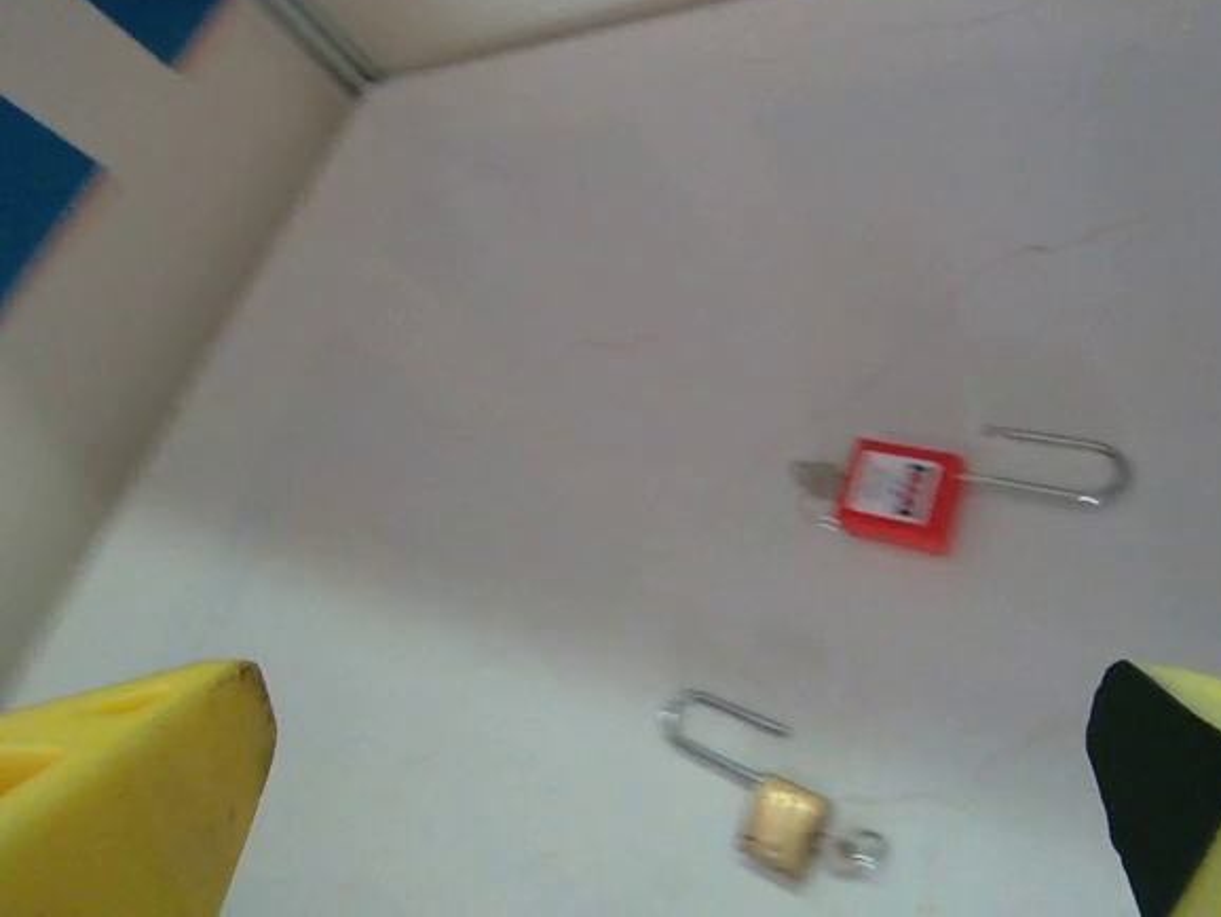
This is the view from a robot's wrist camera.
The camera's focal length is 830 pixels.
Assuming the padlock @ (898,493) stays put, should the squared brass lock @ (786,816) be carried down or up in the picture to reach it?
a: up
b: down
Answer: a: up
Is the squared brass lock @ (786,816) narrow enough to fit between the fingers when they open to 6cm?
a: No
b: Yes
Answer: b: Yes
